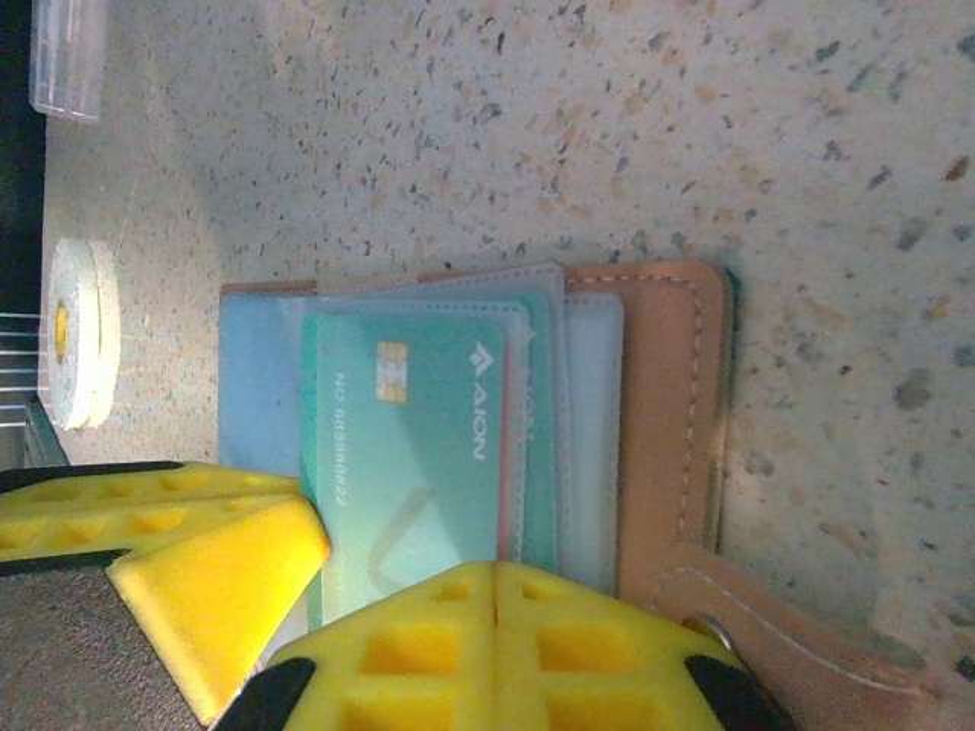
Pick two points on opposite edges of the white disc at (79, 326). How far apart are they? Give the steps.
Physical span ~ 11.7 cm
Endpoints: (74, 429), (84, 240)
Span in pixels = sqrt((84 - 74)**2 + (429 - 240)**2) = 189 px
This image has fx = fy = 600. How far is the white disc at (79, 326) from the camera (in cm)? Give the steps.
Distance from the camera = focal length * physical span / span in pixels = 600 * 11.7 / 189 = 37.1 cm
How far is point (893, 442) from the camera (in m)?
0.063
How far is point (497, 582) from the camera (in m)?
0.081
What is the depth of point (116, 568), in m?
0.094
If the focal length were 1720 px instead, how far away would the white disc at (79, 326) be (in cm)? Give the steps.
Distance from the camera = focal length * physical span / span in pixels = 1720 * 11.7 / 189 = 106.5 cm
